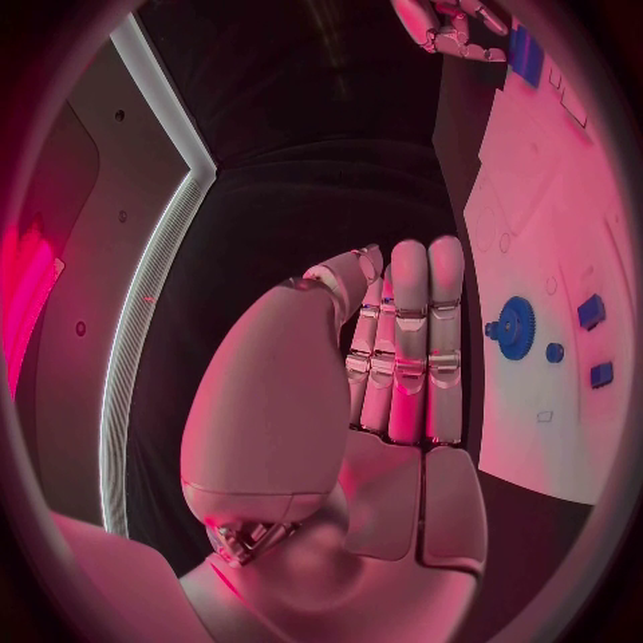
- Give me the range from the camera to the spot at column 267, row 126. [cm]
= 104.6
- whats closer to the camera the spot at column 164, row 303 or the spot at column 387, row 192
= spot at column 387, row 192
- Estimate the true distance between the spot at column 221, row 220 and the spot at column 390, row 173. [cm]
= 104.7
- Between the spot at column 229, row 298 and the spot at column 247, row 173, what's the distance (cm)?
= 90.8
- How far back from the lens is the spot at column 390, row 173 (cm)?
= 73.3
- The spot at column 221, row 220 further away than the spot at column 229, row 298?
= yes
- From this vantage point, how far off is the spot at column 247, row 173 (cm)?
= 113.8
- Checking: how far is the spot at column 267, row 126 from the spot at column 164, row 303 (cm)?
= 130.1
